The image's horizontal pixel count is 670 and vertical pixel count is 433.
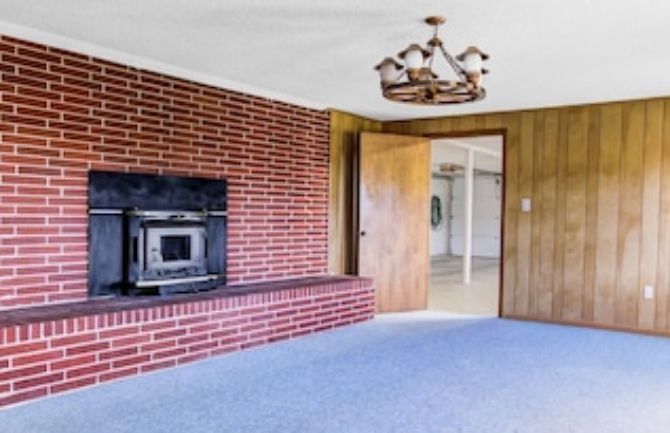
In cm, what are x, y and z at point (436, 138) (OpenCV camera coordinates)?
(112, -85, 700)

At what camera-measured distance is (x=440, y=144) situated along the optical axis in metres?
9.93

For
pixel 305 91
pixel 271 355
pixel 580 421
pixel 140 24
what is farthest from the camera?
pixel 305 91

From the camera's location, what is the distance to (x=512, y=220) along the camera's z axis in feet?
21.0

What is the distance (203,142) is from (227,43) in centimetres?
121

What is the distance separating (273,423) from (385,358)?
62.7 inches

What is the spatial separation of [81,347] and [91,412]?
0.56m

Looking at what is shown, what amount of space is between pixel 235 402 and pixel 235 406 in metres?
0.08

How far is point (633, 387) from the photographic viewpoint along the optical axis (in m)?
3.84

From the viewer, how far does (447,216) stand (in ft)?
52.7

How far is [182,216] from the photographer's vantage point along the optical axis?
4.89 meters

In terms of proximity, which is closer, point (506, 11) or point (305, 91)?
point (506, 11)

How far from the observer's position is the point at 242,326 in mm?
4771

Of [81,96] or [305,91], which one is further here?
[305,91]

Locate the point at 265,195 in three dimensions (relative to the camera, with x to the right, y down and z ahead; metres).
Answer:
(-0.63, -0.19, 5.77)

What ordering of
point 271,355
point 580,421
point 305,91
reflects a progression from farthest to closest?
point 305,91 > point 271,355 > point 580,421

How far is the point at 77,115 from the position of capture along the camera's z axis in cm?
426

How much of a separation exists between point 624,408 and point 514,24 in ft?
7.29

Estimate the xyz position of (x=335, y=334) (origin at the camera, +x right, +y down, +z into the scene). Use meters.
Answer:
(0.00, 1.02, 5.42)

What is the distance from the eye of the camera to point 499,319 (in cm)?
626

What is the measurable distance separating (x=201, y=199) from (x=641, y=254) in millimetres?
3917

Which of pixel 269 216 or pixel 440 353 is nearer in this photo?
pixel 440 353

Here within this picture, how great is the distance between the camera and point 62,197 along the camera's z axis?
4.15 meters
